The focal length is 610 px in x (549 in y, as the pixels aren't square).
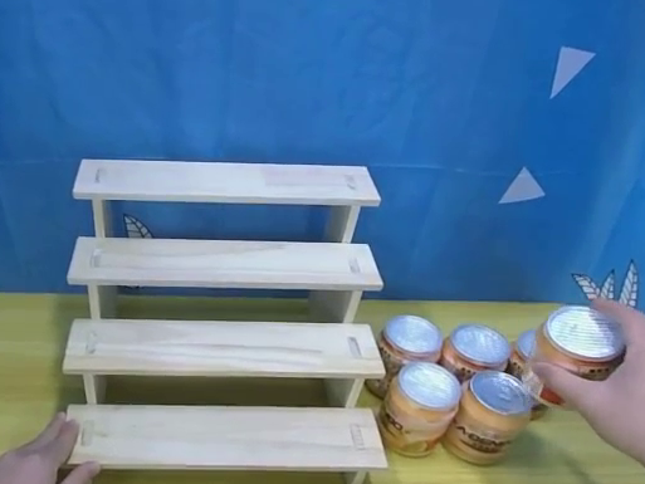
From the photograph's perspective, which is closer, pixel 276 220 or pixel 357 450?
pixel 357 450

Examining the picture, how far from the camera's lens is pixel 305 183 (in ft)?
2.05

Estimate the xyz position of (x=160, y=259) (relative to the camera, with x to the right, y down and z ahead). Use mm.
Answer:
(-156, 19, 578)

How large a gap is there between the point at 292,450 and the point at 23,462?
0.779 ft

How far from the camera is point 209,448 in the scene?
548 mm

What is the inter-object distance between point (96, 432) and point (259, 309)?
28.1cm

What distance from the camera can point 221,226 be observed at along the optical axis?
2.342 ft

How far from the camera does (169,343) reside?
56.7 centimetres

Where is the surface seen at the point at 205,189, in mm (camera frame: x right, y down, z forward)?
(-113, -57, 589)

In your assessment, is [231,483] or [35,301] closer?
[231,483]

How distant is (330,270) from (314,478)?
0.22 metres

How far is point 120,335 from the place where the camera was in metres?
0.56

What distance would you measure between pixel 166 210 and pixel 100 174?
0.428ft

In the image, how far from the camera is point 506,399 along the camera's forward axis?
620mm

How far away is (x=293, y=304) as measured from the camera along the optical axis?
30.43 inches

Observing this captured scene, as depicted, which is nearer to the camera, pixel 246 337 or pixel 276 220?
pixel 246 337

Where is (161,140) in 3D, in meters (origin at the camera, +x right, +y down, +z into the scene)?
(-0.167, -0.119, 0.625)

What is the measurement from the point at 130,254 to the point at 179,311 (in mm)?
185

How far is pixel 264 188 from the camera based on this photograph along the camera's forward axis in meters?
0.61

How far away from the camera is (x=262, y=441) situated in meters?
0.56

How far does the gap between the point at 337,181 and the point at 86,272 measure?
267 millimetres
